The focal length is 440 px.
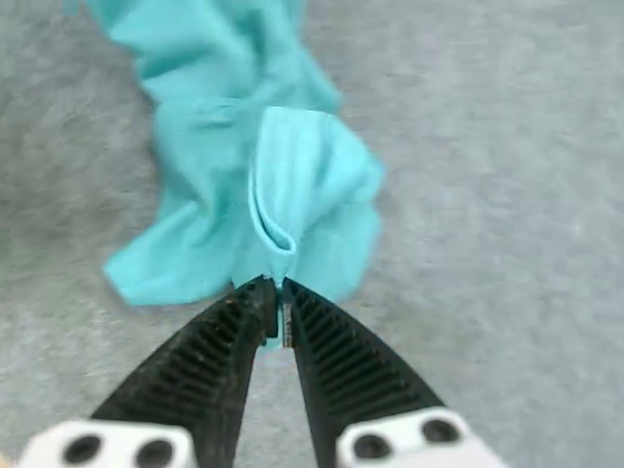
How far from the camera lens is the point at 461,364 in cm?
31.5

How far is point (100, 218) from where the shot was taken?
0.24 meters

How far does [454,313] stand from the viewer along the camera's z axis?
12.02 inches

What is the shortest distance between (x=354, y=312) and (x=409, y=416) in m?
0.21

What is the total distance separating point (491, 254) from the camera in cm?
30.3

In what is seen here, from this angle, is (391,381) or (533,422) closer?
(391,381)

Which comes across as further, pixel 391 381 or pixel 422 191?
pixel 422 191

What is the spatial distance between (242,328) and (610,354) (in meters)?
0.36

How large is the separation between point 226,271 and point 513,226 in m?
0.20

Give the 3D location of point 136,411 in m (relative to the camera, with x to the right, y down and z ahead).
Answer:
(-0.031, 0.034, 0.083)

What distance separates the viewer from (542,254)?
1.028 feet

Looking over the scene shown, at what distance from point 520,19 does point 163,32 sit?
0.707 ft

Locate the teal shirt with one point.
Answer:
(292, 186)

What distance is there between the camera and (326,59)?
0.814ft

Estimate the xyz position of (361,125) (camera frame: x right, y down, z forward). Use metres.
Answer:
(0.033, -0.060, 0.261)

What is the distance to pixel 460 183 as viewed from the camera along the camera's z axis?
0.29 m

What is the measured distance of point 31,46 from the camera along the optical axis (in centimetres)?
21.6
